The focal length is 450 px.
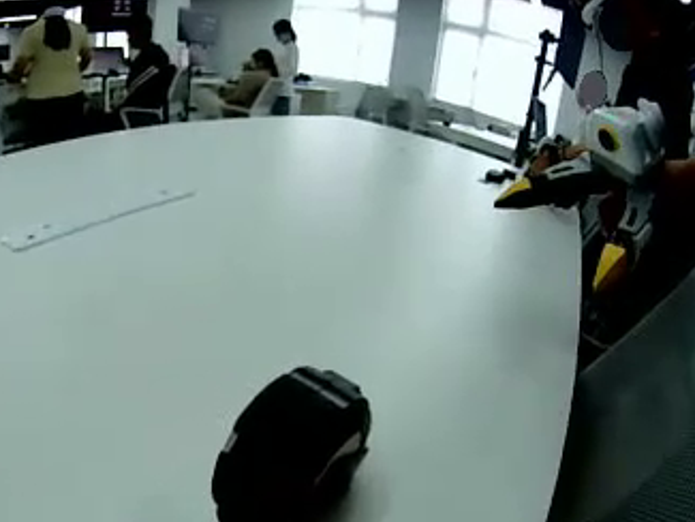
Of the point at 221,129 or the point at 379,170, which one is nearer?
the point at 379,170

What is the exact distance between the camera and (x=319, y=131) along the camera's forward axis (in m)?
1.347

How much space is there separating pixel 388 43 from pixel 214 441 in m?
6.377

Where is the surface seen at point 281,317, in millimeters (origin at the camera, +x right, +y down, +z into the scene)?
(-59, 50, 395)

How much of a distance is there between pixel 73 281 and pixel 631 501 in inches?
20.40

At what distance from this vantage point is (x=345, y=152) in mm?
1108

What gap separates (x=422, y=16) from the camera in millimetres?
5360

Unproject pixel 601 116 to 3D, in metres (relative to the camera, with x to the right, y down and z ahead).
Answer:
(0.253, -0.151, 0.383)

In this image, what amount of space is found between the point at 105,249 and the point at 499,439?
444mm

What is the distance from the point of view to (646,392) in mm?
315

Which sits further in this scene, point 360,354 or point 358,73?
point 358,73

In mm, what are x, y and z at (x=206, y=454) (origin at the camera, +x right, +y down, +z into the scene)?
(-84, 116, 246)

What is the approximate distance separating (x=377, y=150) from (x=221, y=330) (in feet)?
3.036

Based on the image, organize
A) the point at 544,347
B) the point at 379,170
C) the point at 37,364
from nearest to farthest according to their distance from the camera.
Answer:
the point at 37,364 < the point at 544,347 < the point at 379,170

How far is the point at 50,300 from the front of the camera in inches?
14.02

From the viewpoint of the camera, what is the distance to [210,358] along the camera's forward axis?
1.075ft

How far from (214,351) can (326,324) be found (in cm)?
10.6

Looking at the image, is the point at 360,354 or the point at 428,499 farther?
the point at 360,354

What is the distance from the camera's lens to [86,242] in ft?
1.547

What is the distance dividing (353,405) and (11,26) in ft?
24.171

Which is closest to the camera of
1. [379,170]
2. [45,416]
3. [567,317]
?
[45,416]

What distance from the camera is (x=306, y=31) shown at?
20.479ft

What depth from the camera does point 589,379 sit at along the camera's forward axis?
423mm
